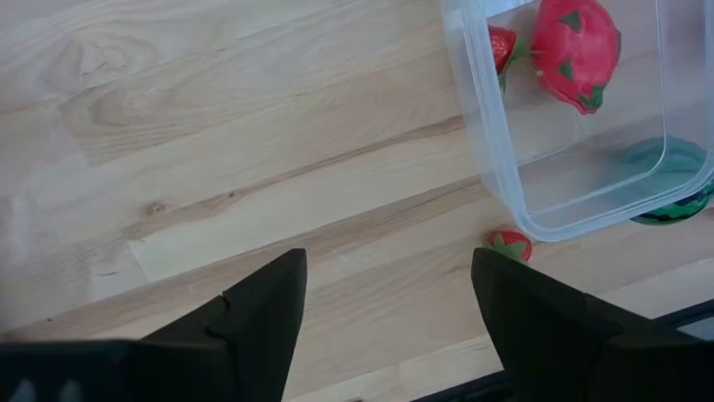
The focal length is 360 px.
> what is distance of the surface at 97,137 to the camera
244 mm
> Hey, which is nearer the camera, the surface at 463,75 or the surface at 550,247?
The surface at 463,75
> How far is the surface at 618,337 from me, looking through this camera?
57 mm
> Looking at this photo, what's the depth of the surface at 460,124?
265 mm
> farther from camera: the surface at 519,288 than the surface at 218,347?
Yes
> Next, the distance between the surface at 97,137 and the surface at 460,124.
254 mm
> Distance, the surface at 618,337 to the surface at 519,288?
24 mm
> Please estimate how far the surface at 218,347 lies from the surface at 463,75.
250 mm
